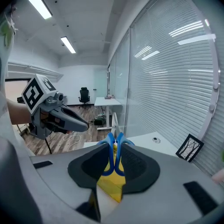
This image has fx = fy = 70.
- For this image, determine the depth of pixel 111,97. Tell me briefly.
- I'd say 2.23 m.
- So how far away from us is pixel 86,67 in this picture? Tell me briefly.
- Roughly 3.33 m from the viewpoint.
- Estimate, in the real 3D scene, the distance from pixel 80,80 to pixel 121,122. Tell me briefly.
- Approximately 3.54 m.
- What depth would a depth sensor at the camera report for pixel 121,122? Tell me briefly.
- It's 1.66 m away.
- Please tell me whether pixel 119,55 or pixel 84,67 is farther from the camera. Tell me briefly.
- Pixel 84,67 is further away.
